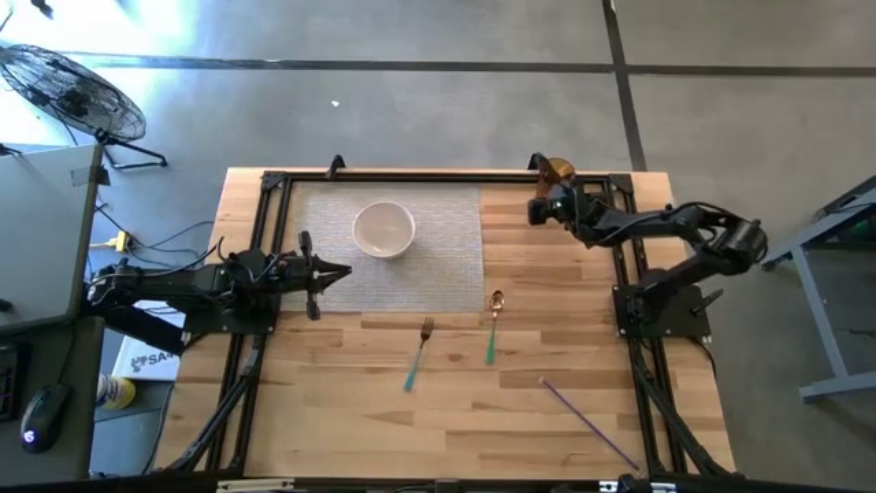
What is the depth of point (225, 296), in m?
0.854
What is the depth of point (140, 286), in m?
0.839
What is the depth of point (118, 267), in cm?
84.1
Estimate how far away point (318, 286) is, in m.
0.889
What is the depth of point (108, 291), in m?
0.839
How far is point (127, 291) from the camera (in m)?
0.844
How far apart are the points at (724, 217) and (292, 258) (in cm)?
76.8
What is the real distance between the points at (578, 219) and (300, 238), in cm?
58.1
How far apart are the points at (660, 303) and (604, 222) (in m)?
0.207
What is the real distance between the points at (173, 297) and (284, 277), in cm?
24.6
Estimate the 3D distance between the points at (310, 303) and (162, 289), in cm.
29.1
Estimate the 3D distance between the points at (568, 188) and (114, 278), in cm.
92.0
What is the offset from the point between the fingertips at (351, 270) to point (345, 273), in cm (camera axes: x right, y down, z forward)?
-0.9, 0.5, -1.1
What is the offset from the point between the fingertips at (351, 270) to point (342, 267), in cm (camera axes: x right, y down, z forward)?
-1.5, -0.6, -1.0
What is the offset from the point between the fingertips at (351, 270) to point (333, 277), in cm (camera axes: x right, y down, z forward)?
-3.3, 1.3, -2.3
